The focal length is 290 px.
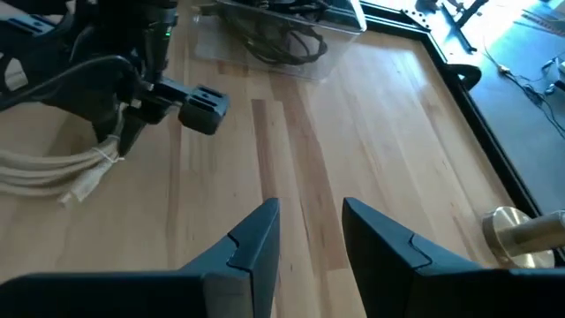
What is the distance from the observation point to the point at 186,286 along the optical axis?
35 mm

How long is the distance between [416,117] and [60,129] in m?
0.49

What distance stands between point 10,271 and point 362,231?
0.28 meters

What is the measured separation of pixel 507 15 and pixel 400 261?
466.4cm

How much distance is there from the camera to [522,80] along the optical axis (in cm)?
270.1

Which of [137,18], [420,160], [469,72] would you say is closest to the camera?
[137,18]

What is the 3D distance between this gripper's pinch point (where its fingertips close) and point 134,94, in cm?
19.5

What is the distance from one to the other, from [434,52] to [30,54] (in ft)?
2.16

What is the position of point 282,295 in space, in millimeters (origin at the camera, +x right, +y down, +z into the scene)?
(-6, 132, 275)

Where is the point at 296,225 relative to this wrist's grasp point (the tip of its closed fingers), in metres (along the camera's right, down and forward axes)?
(-0.002, 0.055, 0.207)

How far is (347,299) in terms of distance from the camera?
292mm

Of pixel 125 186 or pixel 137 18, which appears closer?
pixel 137 18

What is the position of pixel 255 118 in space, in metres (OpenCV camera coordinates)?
(-0.043, -0.053, 0.376)

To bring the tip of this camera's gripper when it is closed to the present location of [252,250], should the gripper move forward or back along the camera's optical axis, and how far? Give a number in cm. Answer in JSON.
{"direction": "back", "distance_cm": 4.4}

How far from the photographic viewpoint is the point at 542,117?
8.063 ft

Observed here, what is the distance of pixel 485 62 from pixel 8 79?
3.33 m

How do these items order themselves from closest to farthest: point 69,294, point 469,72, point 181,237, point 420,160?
1. point 69,294
2. point 181,237
3. point 420,160
4. point 469,72

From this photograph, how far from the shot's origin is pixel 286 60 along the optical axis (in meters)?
0.41

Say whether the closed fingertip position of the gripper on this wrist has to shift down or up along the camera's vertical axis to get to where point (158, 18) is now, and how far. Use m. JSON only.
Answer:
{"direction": "up", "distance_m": 0.124}

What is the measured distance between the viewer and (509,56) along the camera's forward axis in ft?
9.44

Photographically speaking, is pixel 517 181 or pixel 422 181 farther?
pixel 517 181

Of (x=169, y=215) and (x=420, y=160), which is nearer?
(x=169, y=215)

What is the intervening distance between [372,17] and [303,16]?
262 mm

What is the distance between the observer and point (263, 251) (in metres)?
0.07

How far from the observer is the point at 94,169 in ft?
0.89

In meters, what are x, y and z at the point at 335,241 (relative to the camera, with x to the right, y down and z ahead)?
(0.052, 0.093, 0.321)

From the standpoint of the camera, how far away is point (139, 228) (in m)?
0.27
